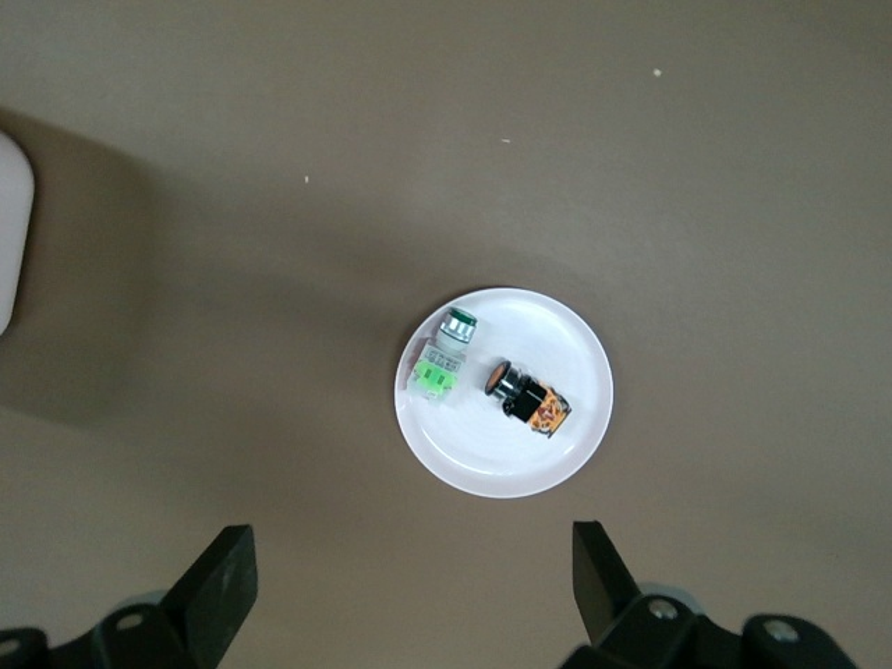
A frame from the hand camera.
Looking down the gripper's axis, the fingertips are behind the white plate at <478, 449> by 31.2 centimetres.
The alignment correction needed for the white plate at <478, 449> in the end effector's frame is 4.0 centimetres right and 7.8 centimetres down.
